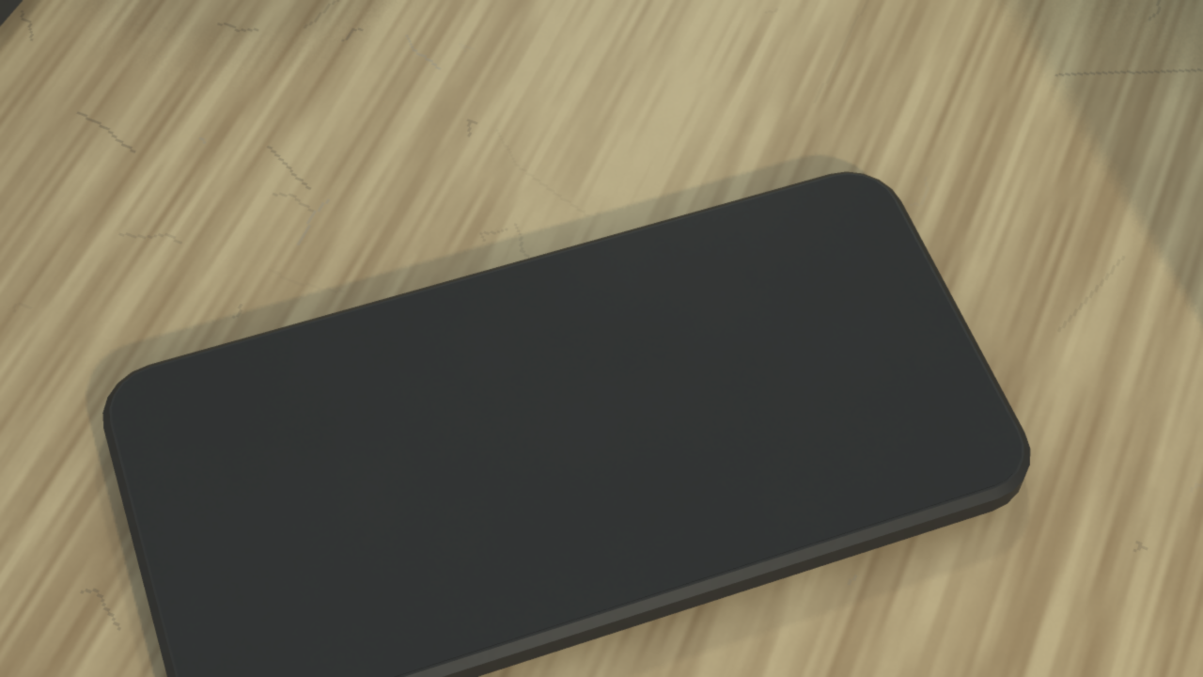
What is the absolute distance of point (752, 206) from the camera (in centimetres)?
39.4

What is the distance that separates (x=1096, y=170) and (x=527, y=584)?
0.499 feet

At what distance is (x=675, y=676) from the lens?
35.0 centimetres

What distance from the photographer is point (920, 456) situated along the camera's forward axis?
36.5 centimetres

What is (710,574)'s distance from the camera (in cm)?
35.1

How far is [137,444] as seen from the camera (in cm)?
36.3

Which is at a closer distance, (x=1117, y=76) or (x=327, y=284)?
(x=327, y=284)

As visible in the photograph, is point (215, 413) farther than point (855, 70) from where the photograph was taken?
No

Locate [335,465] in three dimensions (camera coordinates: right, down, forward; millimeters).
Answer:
(-48, 23, 361)

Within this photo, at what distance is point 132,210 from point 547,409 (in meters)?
0.10

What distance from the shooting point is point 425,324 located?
1.239 feet

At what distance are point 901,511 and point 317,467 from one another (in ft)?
0.35

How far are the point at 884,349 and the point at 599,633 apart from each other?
0.257 feet

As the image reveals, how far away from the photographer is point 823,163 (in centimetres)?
41.0

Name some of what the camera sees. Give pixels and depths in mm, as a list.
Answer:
- phone (560, 444): 364 mm

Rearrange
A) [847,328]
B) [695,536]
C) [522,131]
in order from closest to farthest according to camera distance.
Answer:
[695,536], [847,328], [522,131]

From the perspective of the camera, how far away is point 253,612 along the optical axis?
0.34m

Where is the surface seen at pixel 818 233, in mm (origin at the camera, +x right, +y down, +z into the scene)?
(43, -21, 391)
